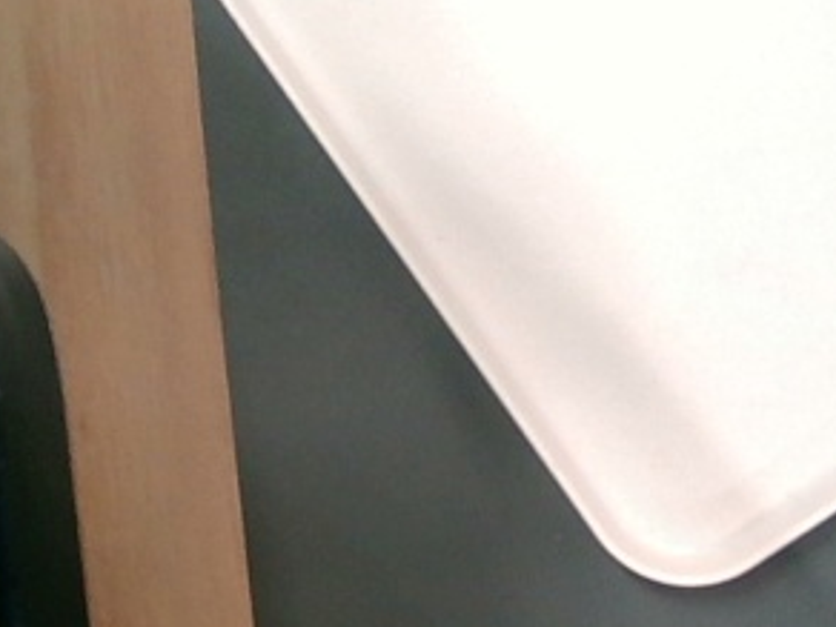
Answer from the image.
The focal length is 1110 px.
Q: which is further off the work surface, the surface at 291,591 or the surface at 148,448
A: The surface at 148,448
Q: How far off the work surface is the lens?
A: 36 cm
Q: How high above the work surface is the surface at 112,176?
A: 18 cm
